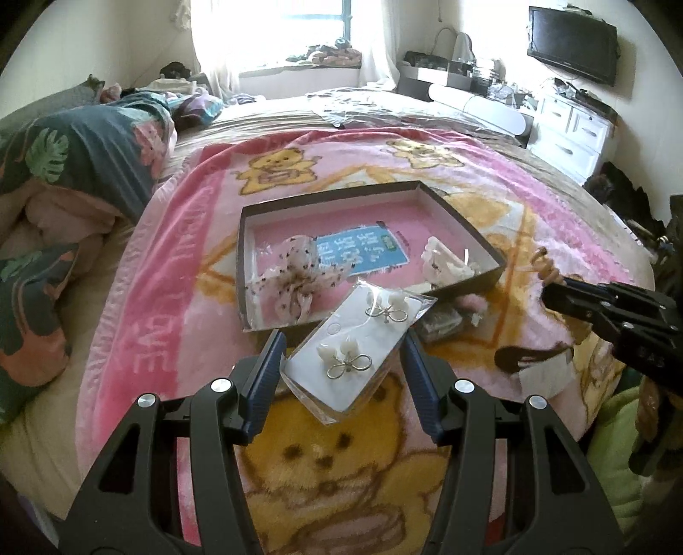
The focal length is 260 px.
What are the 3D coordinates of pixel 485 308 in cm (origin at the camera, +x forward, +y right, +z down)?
(23.6, 14.7, 3.7)

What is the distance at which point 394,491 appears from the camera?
0.15 m

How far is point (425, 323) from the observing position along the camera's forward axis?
0.23 meters

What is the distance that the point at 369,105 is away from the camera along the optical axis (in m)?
1.11

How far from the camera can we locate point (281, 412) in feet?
0.65

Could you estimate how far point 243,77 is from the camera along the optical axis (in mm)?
1992

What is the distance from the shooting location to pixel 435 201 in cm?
39.7

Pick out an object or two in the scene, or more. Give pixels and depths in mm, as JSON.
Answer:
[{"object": "dotted bow", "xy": [295, 278], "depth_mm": 280}, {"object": "earring card", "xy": [358, 349], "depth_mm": 108}, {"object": "box", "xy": [461, 226], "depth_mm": 349}]

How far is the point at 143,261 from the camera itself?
1.113 feet

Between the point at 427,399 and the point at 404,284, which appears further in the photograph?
the point at 404,284

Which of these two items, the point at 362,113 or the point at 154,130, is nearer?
the point at 154,130

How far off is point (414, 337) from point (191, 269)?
33.3 centimetres

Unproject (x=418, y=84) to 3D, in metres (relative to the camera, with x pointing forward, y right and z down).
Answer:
(2.062, 0.782, -1.884)

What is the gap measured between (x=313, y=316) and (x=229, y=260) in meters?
0.16

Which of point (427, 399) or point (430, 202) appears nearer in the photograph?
point (427, 399)

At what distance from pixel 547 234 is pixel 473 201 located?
0.555ft

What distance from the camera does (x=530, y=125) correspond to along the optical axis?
1210mm

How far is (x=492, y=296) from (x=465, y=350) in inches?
3.82
